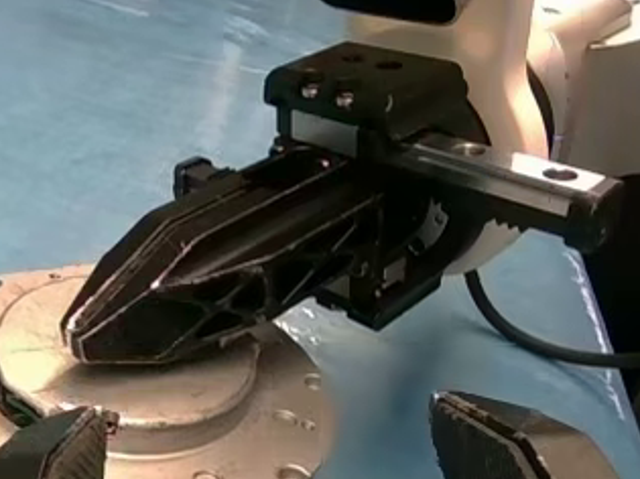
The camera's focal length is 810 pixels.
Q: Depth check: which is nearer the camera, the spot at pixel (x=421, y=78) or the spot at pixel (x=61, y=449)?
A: The spot at pixel (x=61, y=449)
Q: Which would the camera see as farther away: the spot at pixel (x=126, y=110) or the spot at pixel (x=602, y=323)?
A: The spot at pixel (x=126, y=110)
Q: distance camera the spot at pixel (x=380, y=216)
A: 183 mm
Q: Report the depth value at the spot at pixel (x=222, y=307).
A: 156 mm
